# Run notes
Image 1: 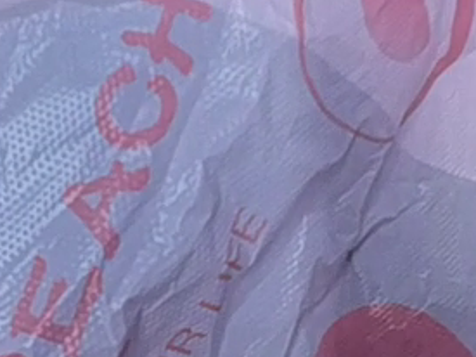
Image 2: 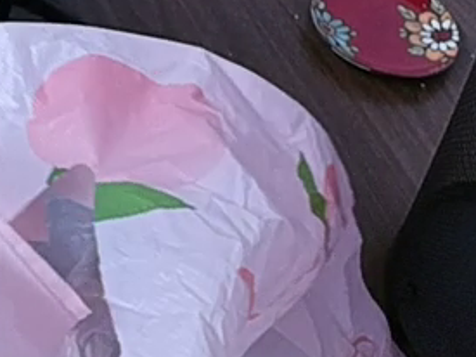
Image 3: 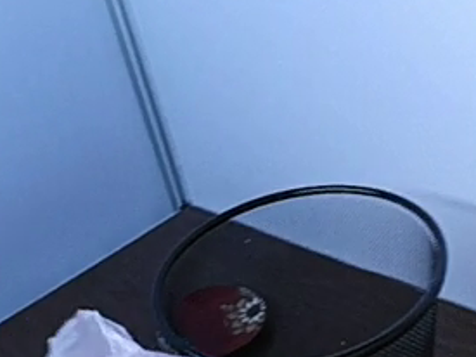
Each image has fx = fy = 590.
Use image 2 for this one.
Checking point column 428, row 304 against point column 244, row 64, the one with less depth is point column 428, row 304.
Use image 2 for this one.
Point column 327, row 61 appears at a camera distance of 54.5 centimetres.
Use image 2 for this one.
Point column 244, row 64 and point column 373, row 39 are 13.5 centimetres apart.
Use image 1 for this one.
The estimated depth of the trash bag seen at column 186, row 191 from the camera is 12.7 centimetres.
